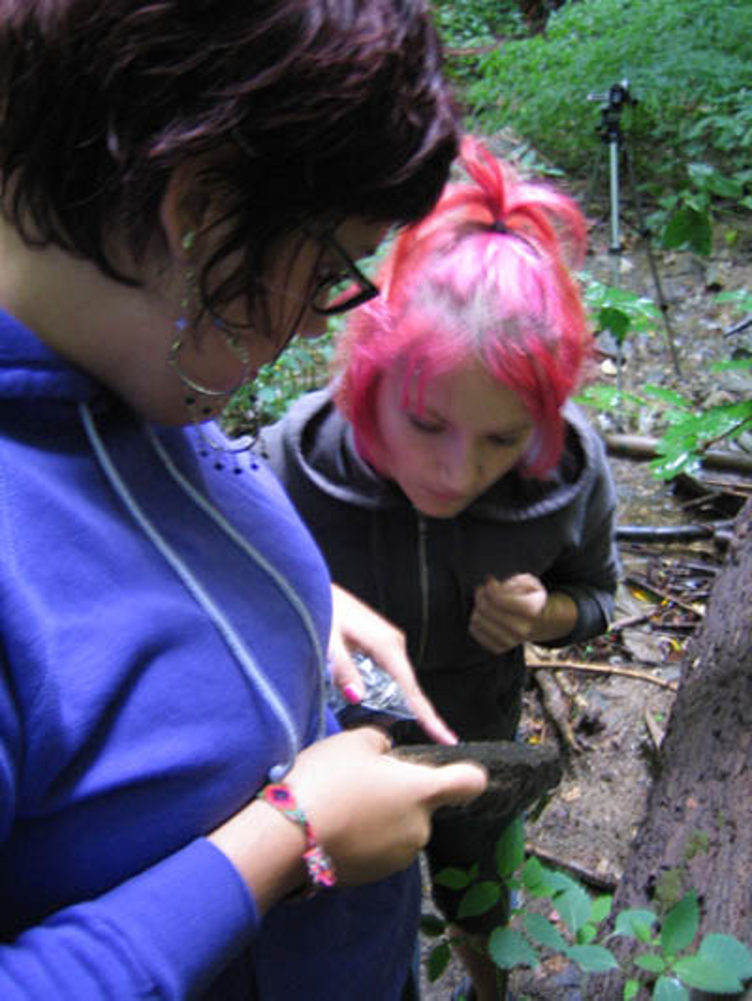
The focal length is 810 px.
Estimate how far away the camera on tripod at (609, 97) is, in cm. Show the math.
Edge pixels: (587, 100), (630, 83)
Physical size ≈ 27.3 cm
Size in the image = sqrt((630 - 587)^2 + (100 - 83)^2) = 46 px
Depth = focal length * physical size / size in the image = 810 * 27.3 / 46 = 480.7 cm
